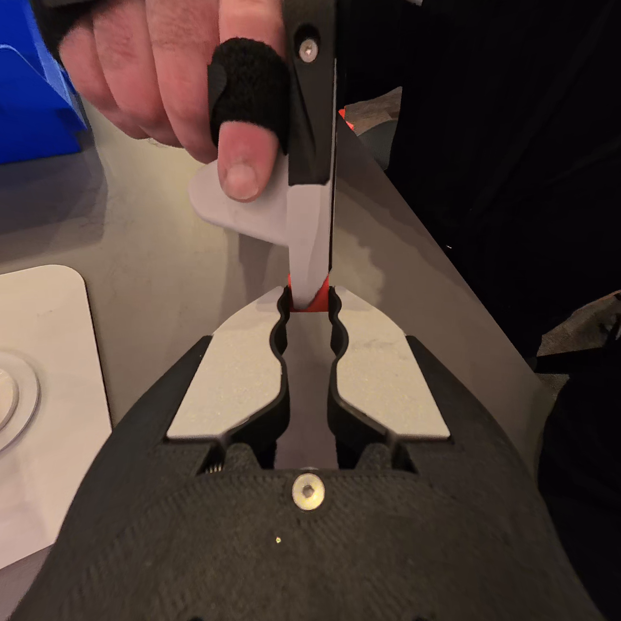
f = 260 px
Give me the depth of the grey bench near (161, 242). Report lengths in inches. The depth is 11.0 inches.
Could you figure out which of point (412, 178) and point (240, 136) is farther away? It's point (412, 178).
What's the range from the camera to point (102, 292) (inches)? Its depth is about 9.9 inches.
Would you say point (620, 215) or point (53, 63) is farther from the camera? Point (53, 63) is the more distant one.
Work out whether point (75, 110) or point (385, 95) is the more distant one. Probably point (385, 95).
Taking depth into account, what's the distance between the grey bench near (161, 242) and point (75, 110) (inches)? About 6.3 inches, straight-line.
